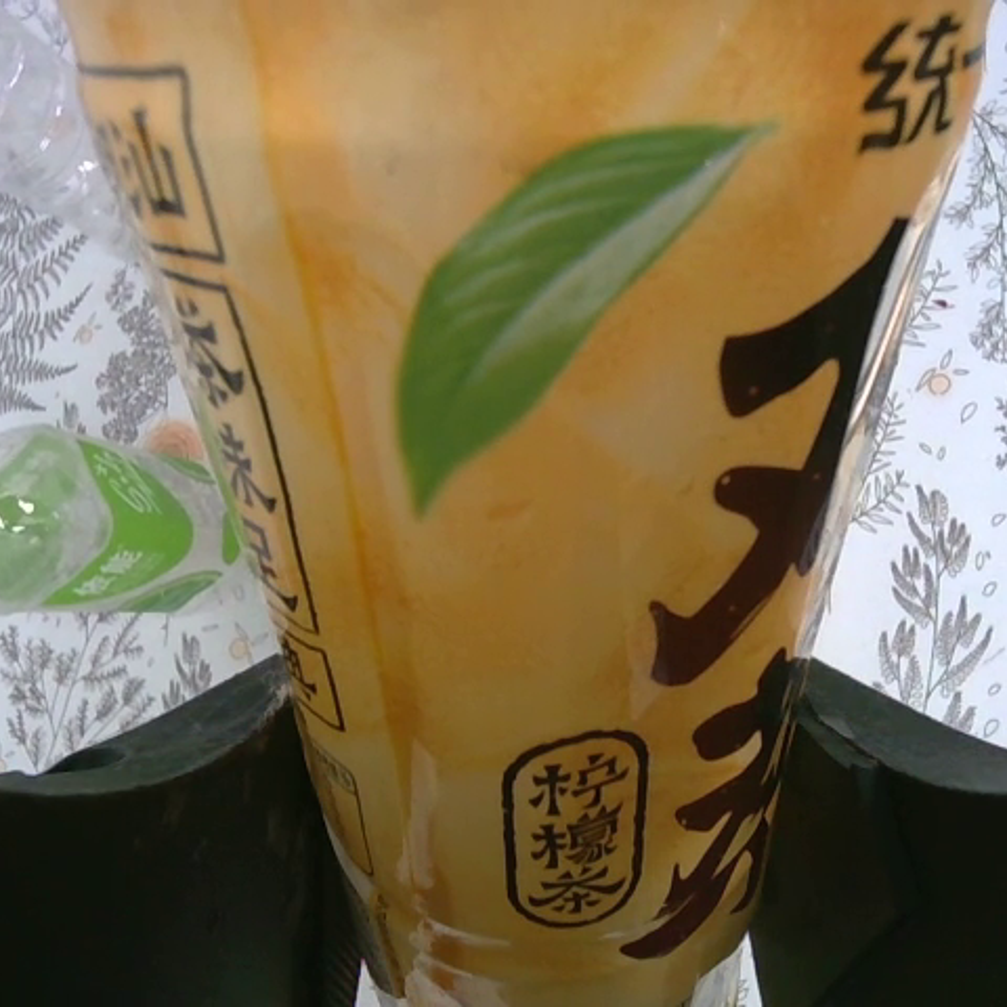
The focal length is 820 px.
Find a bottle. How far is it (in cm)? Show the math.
Location: (34, 519)
Edges: (60, 430), (62, 609)
Apparent size = √((62 - 60)² + (609 - 430)²) = 179 px
True size ≈ 6.3 cm
Distance = focal length · true size / apparent size = 820 · 6.3 / 179 = 28.9 cm
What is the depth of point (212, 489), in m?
0.35
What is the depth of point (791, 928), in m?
0.10
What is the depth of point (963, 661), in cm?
28.8
